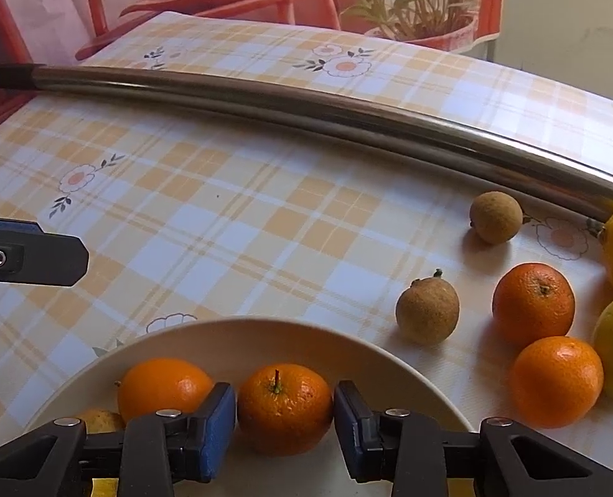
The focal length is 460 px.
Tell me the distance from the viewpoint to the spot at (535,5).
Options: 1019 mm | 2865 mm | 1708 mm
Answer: 1019 mm
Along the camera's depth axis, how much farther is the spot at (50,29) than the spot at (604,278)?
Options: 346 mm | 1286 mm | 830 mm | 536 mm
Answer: 346 mm
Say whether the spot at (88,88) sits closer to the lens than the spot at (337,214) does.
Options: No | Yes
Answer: No
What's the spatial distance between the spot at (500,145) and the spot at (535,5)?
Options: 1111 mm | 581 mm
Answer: 1111 mm
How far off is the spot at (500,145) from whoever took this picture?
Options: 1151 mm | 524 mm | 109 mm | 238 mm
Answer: 238 mm
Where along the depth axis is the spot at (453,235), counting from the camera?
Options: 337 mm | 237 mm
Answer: 237 mm
